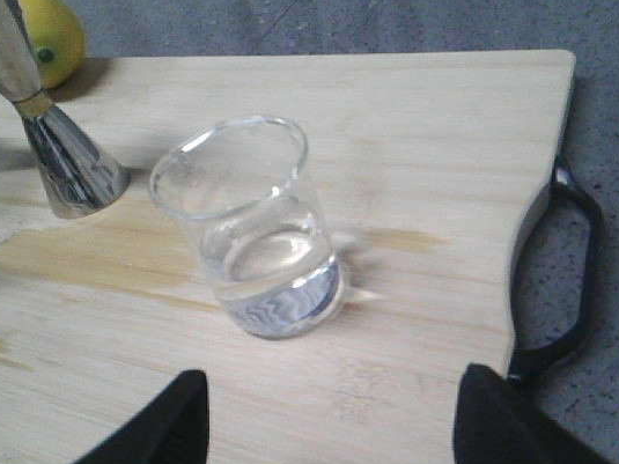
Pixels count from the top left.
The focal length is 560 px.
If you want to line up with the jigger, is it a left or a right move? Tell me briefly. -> Should be left.
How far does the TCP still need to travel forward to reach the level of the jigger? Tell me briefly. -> Roughly 16 cm.
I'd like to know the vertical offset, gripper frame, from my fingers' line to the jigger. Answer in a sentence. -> Jog 1 cm up.
